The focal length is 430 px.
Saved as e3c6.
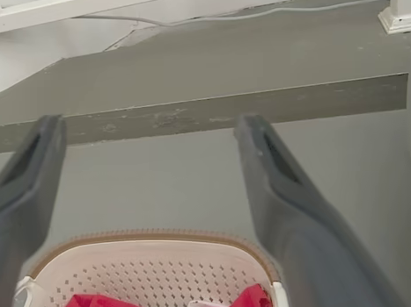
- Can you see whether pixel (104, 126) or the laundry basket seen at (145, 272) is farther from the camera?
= pixel (104, 126)
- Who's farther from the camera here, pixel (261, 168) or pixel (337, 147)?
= pixel (337, 147)
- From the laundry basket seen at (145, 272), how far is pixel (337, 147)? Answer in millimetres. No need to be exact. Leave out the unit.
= 369
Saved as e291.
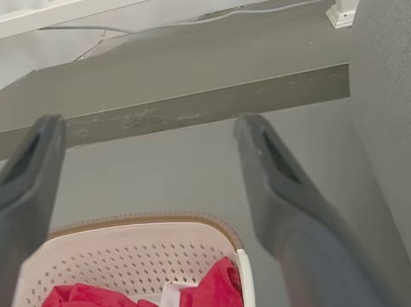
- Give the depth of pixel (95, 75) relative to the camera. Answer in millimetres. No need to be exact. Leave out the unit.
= 937
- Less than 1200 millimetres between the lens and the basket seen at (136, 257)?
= Yes
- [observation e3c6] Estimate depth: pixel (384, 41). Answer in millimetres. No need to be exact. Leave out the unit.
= 777
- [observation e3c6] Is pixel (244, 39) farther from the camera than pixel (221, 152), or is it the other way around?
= pixel (244, 39)
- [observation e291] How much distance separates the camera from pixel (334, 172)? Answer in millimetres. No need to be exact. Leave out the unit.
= 680
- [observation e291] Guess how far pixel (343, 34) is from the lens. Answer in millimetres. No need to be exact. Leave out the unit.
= 818
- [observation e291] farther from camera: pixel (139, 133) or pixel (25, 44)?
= pixel (25, 44)
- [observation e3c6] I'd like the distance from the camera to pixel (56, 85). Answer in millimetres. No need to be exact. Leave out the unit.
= 922
